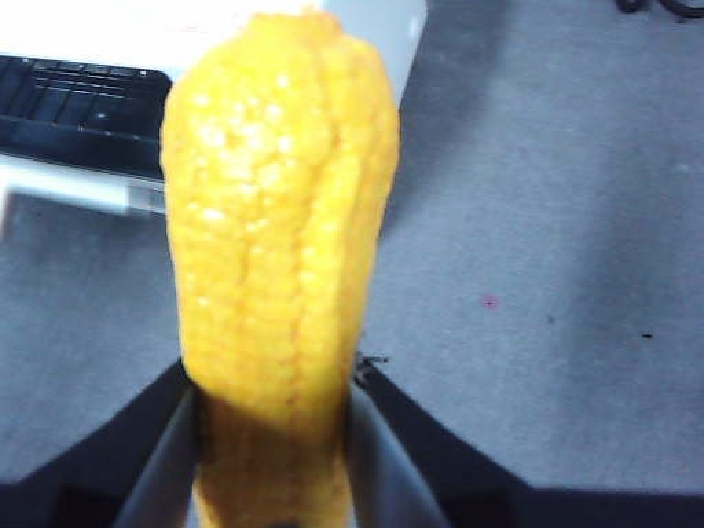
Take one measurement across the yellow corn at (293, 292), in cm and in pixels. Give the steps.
Actual size ~ 3.3 cm
Edges: (178, 303), (368, 286)
Size in the image = sqrt((368 - 178)**2 + (303 - 286)**2) = 191 px
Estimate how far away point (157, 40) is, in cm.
29.9
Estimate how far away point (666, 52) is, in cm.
45.1
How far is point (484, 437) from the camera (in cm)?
37.5
